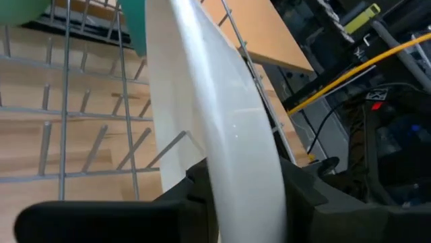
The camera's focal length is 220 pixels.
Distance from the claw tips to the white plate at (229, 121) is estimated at 2.0 in.
